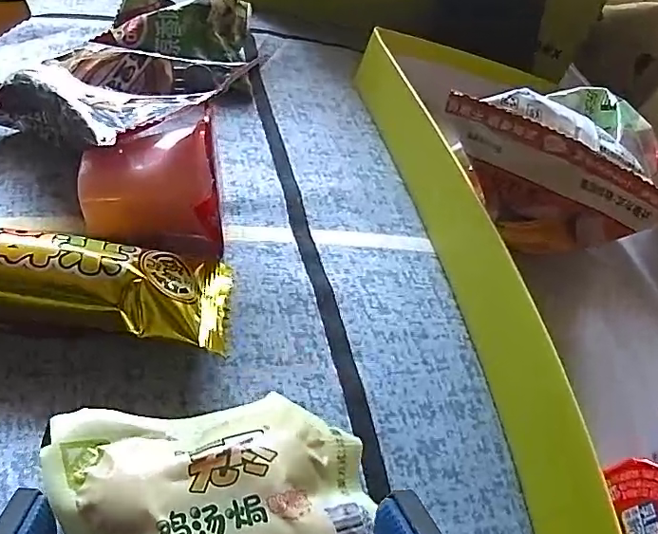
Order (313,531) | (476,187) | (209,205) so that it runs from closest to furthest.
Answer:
(313,531), (209,205), (476,187)

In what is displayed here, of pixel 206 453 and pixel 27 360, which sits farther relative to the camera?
pixel 27 360

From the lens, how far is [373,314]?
185 millimetres

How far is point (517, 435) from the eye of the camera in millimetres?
165

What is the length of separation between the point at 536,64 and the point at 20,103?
1.236 ft

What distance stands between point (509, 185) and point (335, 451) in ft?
0.380

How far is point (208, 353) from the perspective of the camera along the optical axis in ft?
0.504

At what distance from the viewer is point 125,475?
10.2cm

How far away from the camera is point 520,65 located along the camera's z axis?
0.368 meters

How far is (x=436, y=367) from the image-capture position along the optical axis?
0.589 ft

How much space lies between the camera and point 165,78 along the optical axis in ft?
0.595

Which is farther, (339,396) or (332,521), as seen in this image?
(339,396)

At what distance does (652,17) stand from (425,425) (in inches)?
21.41

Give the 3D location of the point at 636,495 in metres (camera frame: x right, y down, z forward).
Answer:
(0.086, 0.056, 0.132)

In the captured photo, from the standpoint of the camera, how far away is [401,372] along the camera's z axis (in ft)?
0.567

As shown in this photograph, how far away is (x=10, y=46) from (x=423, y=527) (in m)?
0.262

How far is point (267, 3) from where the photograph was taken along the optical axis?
33.8 centimetres

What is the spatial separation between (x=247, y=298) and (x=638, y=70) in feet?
2.312

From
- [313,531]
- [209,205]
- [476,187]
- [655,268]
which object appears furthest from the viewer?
[655,268]

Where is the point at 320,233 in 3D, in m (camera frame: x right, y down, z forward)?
(-0.003, -0.012, 0.205)

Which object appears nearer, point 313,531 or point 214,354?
point 313,531

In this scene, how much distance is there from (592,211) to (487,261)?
0.046 metres

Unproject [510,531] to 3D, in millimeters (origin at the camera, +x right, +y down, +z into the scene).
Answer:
(54, 72, 148)
